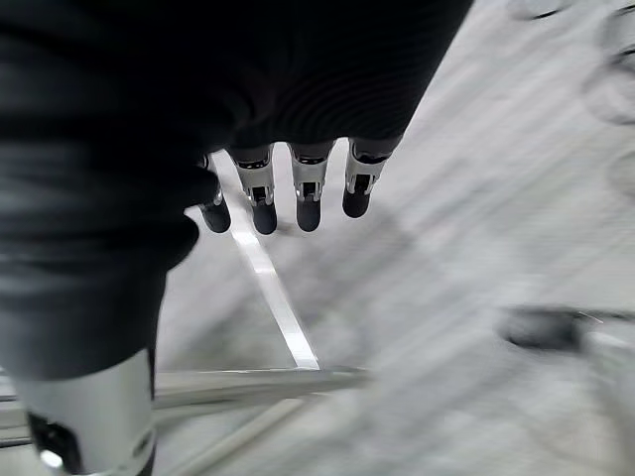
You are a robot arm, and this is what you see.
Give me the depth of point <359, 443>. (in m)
Looking through the camera, point <359, 443> is about 0.594 m away.
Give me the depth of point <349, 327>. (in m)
Looking through the camera, point <349, 327> is about 0.642 m away.
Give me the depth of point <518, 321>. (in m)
Looking through the camera, point <518, 321> is about 0.567 m away.
